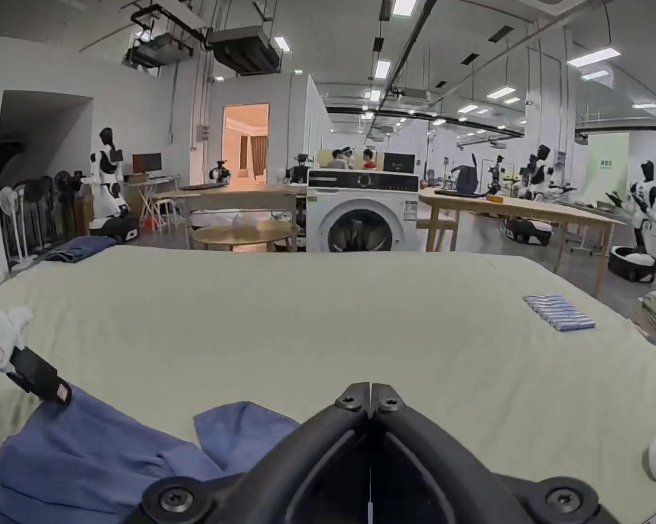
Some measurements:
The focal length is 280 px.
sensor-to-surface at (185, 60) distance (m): 4.48
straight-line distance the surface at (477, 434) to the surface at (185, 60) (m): 6.94
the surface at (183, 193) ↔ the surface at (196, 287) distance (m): 1.20
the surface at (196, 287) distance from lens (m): 0.67
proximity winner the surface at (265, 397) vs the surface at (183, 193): surface at (265, 397)
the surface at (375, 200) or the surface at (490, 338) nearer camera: surface at (490, 338)
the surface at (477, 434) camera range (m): 0.26
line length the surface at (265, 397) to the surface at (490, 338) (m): 0.40
